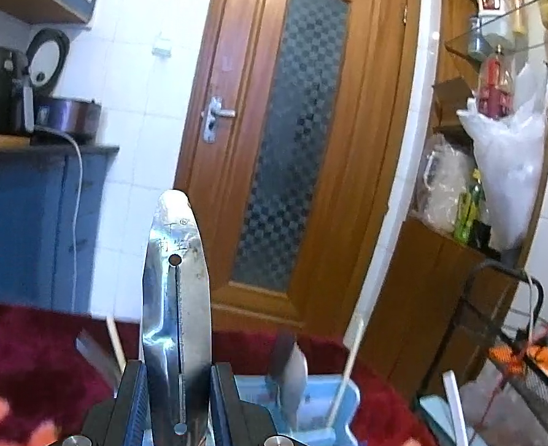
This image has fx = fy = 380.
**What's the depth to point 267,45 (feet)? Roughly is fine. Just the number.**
5

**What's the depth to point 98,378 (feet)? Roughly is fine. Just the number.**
1

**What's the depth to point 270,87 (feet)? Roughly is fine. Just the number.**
5

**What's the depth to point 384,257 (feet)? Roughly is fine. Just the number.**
5

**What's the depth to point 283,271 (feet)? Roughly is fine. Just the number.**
5

